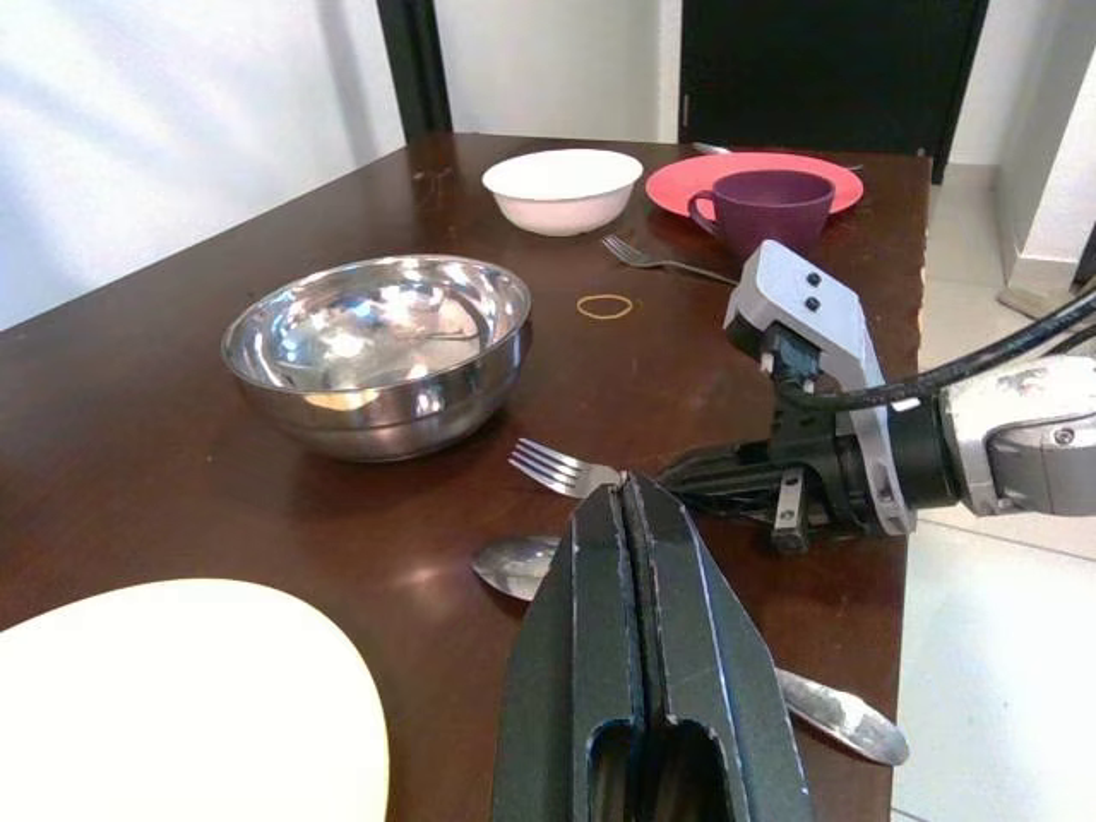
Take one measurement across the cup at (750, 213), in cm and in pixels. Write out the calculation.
True size ~ 11.1 cm
Edges: (693, 218), (829, 207)
Size in the image = sqrt((829 - 693)**2 + (218 - 207)**2) = 136 px
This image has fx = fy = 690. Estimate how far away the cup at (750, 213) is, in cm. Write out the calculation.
Distance from the camera = focal length * true size / size in the image = 690 * 11.1 / 136 = 56.3 cm
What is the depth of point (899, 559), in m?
0.30
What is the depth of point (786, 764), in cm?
6.3
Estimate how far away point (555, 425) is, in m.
0.39
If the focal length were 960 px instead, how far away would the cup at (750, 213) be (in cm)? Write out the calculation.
Distance from the camera = focal length * true size / size in the image = 960 * 11.1 / 136 = 78.4 cm
